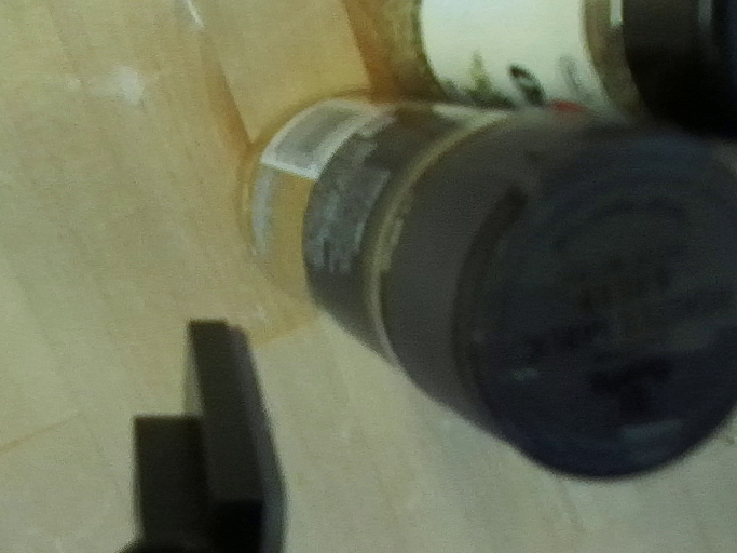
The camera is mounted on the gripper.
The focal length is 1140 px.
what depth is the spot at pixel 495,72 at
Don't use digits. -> two hundred millimetres
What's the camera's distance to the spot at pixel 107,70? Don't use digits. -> two hundred twenty-eight millimetres
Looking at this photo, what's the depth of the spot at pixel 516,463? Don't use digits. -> two hundred seventy-nine millimetres
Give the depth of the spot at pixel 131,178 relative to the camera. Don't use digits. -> two hundred thirty-four millimetres
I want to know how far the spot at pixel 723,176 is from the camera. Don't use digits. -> one hundred fifty-one millimetres
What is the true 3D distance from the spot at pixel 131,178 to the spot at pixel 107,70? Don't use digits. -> twenty-two millimetres
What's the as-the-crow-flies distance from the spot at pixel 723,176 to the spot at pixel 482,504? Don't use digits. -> one hundred forty-four millimetres
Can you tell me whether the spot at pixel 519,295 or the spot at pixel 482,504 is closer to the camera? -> the spot at pixel 519,295
